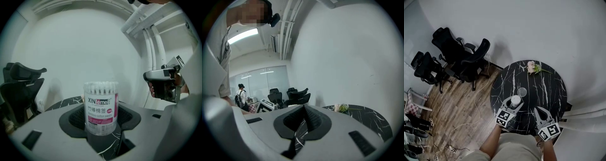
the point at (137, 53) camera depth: 831 millimeters.
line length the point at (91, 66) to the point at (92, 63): 56 millimeters.
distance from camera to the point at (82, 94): 634 millimeters.
